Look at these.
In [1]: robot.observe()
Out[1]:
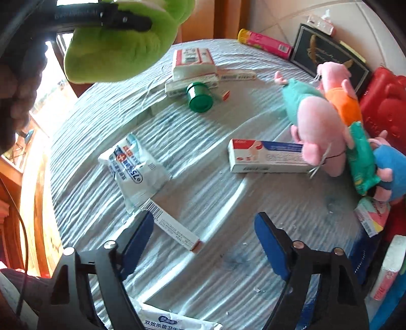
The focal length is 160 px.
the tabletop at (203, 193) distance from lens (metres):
0.196
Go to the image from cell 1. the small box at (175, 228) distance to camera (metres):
0.153
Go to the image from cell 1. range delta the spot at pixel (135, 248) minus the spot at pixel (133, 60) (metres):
-0.037
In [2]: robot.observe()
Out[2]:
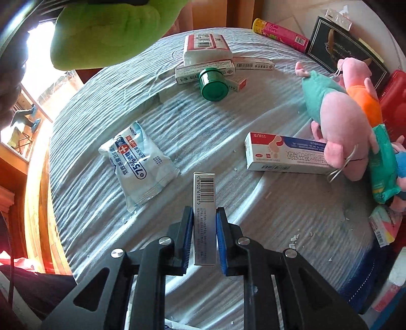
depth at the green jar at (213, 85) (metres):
0.199
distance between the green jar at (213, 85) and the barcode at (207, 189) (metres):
0.159
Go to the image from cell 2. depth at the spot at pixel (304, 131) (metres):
0.202
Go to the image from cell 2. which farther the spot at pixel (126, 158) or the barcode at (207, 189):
spot at pixel (126, 158)
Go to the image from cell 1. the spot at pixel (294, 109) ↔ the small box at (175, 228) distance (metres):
0.247
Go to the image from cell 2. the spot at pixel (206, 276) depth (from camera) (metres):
0.137
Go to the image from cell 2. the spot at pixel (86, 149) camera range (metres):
0.199
